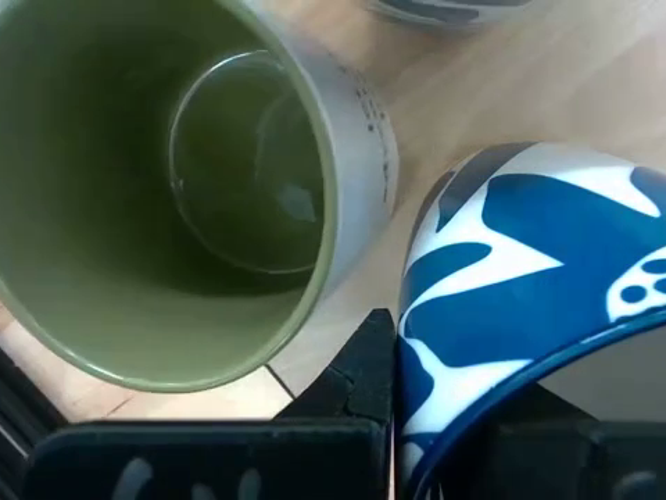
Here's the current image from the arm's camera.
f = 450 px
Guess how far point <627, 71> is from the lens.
14.1 centimeters
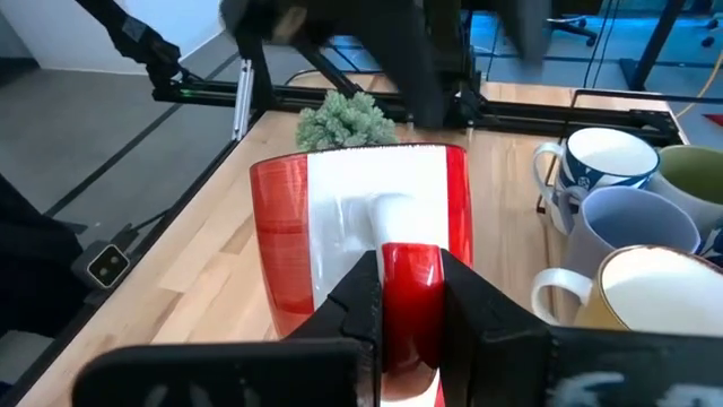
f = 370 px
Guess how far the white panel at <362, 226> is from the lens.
11.0 centimeters
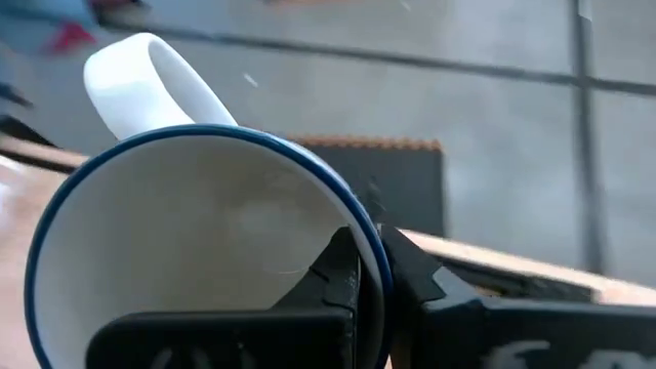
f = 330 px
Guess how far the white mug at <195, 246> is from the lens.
10.5 centimeters
